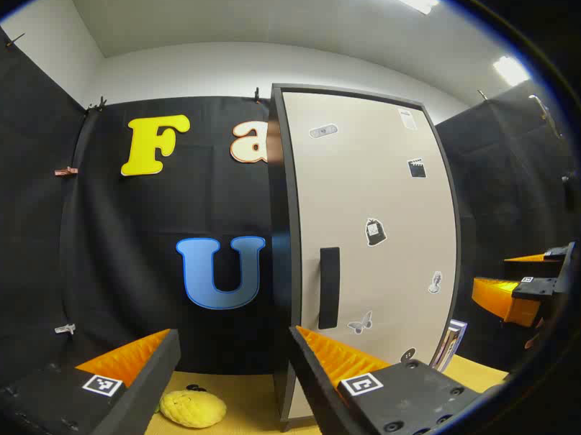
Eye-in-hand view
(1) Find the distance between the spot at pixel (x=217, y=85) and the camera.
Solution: around 965mm
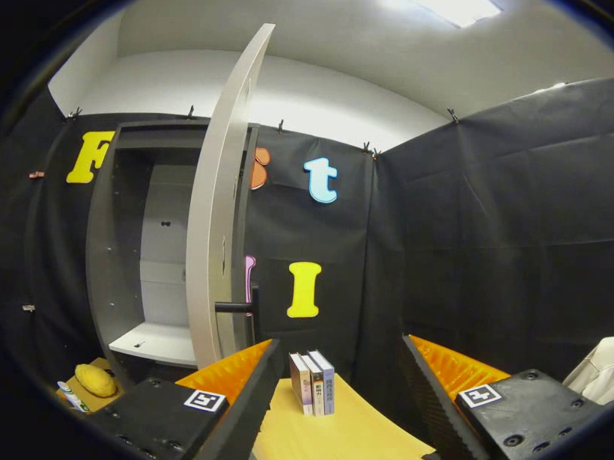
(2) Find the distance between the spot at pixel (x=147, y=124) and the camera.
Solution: around 421mm
